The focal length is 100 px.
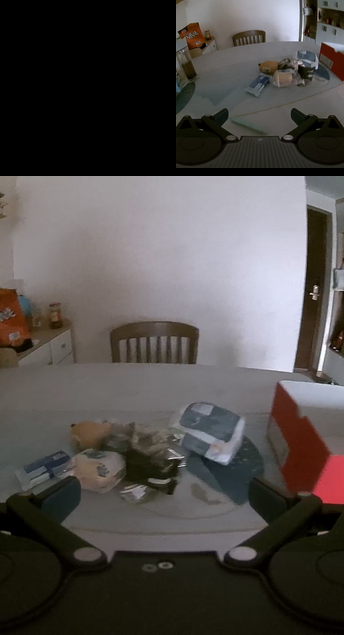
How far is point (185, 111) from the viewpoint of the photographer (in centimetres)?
21.9

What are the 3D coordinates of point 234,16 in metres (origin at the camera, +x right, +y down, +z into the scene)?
(-0.298, -0.782, 0.876)

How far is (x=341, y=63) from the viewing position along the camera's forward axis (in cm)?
27.4

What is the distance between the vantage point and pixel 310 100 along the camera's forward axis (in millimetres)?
243

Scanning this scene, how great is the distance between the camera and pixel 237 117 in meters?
0.210

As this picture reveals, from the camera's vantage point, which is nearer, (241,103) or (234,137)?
(234,137)

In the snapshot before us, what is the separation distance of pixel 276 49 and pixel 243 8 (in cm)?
77.6

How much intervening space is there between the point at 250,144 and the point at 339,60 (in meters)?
0.420

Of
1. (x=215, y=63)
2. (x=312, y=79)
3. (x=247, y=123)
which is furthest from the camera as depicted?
(x=215, y=63)

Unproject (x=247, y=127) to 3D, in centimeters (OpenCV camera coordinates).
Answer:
(-2.7, 9.5, 19.3)

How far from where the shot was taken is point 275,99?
0.837ft

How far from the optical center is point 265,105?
0.240 metres

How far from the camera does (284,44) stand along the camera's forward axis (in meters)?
0.648

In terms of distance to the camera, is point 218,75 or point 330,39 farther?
point 330,39

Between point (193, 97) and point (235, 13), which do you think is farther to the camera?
point (235, 13)

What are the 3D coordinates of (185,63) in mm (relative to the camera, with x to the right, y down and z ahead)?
(-277, -77, 273)

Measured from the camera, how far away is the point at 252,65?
40.6 centimetres

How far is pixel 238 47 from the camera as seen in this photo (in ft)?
1.988

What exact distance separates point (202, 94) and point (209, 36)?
0.885 meters

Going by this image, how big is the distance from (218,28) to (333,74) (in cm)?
113.2

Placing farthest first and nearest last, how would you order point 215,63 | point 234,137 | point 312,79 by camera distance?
point 215,63
point 312,79
point 234,137

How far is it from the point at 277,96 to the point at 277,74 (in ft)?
0.198

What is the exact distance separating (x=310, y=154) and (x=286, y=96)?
228 millimetres
